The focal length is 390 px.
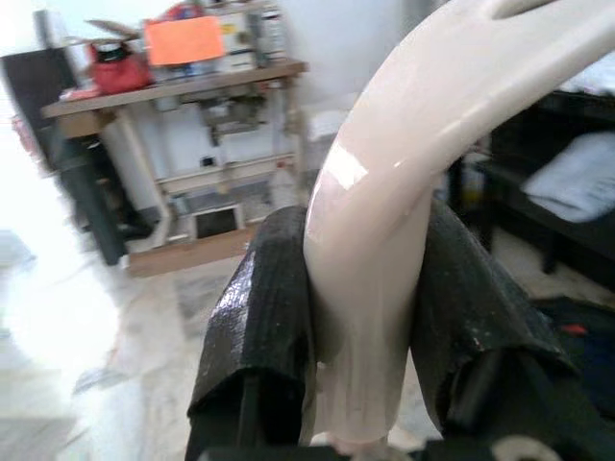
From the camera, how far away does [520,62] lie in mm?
78

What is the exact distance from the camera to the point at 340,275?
0.208 ft

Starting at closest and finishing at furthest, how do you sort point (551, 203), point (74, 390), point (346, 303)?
point (346, 303) → point (551, 203) → point (74, 390)

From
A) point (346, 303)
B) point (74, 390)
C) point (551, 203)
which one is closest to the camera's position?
point (346, 303)

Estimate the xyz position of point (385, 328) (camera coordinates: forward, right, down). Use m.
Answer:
(0.071, 0.014, 0.019)

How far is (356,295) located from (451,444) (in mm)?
54

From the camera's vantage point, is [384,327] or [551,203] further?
[551,203]

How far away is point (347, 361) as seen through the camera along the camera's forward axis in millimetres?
75

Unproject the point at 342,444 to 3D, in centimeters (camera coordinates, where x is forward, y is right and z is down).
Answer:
(9.0, 0.8, 5.1)

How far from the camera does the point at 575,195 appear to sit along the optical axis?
0.786 m

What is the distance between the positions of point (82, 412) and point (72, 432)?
2.27 inches

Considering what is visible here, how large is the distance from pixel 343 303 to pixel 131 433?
1134mm

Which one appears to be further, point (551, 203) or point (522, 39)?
point (551, 203)

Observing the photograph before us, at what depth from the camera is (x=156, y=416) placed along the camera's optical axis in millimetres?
1003

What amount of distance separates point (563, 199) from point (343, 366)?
89.9 cm

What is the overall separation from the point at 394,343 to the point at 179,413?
1.095m

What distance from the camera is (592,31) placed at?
7.2 cm

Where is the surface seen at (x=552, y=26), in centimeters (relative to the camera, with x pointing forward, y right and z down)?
(7.4, 4.7, -3.8)

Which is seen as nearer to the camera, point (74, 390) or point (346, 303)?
point (346, 303)

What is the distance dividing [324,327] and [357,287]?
0.50 inches

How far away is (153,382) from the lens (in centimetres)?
110.4

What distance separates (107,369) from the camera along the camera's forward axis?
46.41 inches

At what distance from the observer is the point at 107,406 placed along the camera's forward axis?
105.5 cm
